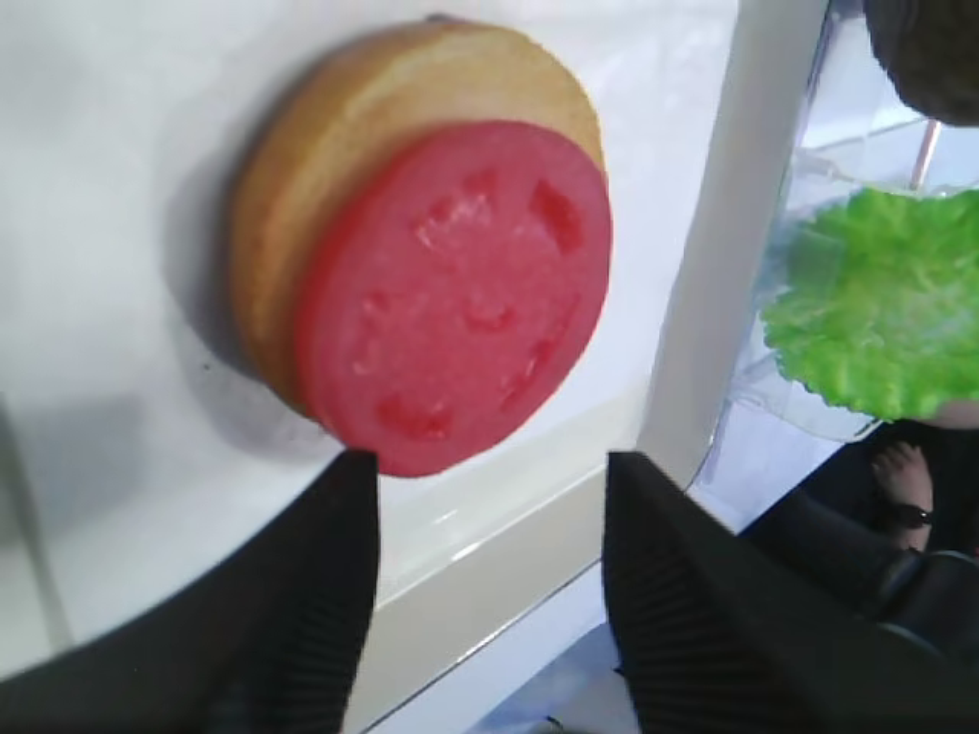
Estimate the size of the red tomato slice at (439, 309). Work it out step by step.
True size ≈ 8.1 cm
Edges: (327, 428), (586, 155)
Apparent size = √((586 - 327)² + (428 - 155)²) = 376 px
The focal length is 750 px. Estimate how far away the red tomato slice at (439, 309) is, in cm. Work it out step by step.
Depth = focal length · true size / apparent size = 750 · 8.1 / 376 = 16.2 cm
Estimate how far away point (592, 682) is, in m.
0.531
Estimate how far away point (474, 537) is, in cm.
24.9
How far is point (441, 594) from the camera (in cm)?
23.8
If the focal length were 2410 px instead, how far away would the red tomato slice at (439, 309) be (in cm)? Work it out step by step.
Depth = focal length · true size / apparent size = 2410 · 8.1 / 376 = 51.9 cm
